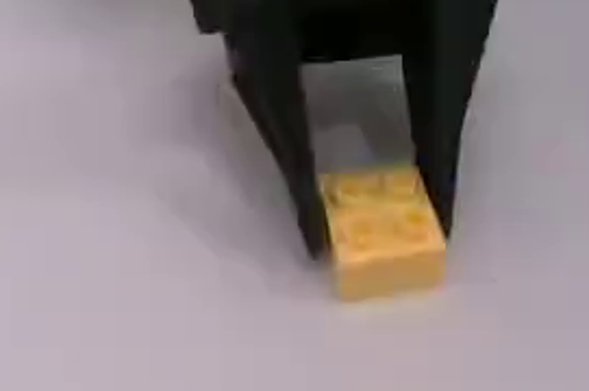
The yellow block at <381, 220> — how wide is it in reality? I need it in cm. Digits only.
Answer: 3.2
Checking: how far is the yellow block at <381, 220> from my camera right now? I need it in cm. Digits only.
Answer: 25.7
